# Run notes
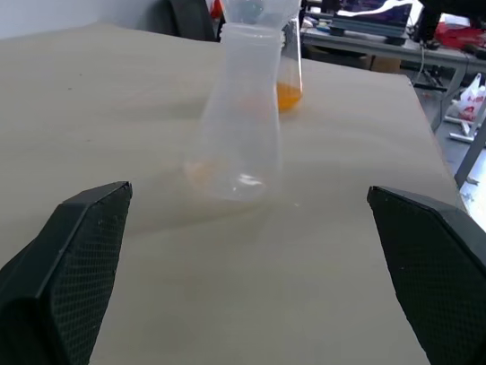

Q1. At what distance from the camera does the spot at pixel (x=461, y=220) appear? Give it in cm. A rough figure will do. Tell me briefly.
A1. Around 7 centimetres.

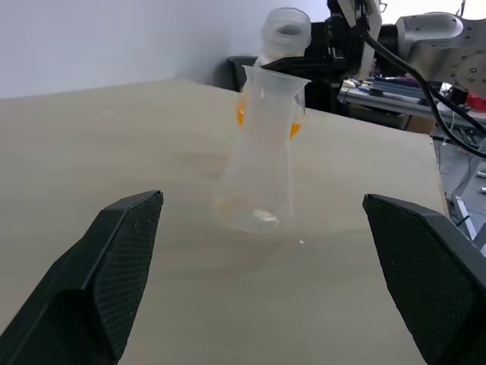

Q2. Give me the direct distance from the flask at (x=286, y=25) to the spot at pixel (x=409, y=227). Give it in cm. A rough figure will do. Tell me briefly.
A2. 25 centimetres

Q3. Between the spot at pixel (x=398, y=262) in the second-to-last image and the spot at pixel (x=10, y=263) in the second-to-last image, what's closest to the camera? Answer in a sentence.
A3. The spot at pixel (x=10, y=263) in the second-to-last image is closer to the camera.

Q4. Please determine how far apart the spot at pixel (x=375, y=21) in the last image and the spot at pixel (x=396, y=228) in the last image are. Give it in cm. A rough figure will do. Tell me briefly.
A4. Looks like 27 centimetres.

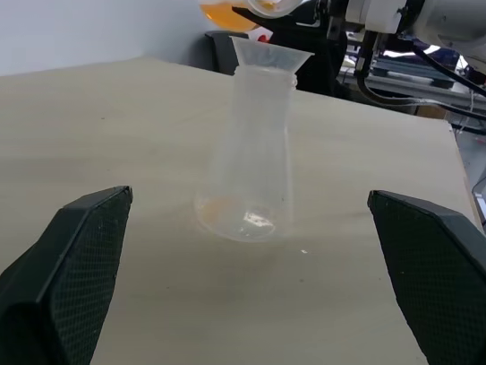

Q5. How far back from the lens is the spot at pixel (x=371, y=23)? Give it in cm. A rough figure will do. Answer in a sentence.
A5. I'd estimate 26 centimetres.

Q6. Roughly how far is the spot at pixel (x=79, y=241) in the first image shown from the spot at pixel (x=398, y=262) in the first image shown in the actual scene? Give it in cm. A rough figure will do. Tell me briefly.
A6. approx 7 centimetres

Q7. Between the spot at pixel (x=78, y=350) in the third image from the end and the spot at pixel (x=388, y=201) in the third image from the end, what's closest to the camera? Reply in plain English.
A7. the spot at pixel (x=78, y=350) in the third image from the end

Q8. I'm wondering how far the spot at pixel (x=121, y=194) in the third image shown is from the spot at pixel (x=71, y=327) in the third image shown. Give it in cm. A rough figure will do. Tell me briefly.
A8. Roughly 4 centimetres in a straight line.

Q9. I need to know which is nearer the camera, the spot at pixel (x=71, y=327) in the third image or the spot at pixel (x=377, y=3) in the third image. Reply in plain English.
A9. Going with the spot at pixel (x=71, y=327) in the third image.

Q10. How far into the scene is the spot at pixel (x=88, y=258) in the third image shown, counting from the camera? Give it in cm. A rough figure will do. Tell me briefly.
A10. Looks like 7 centimetres.

